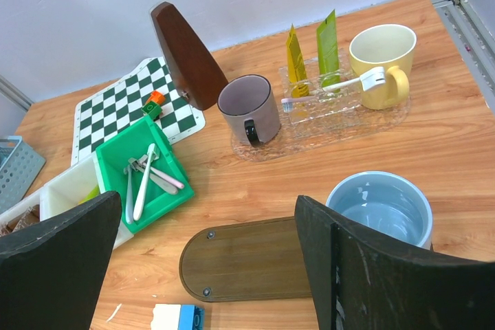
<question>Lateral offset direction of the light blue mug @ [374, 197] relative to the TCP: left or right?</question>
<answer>Right</answer>
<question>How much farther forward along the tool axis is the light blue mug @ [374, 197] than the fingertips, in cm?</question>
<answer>~9.7 cm</answer>
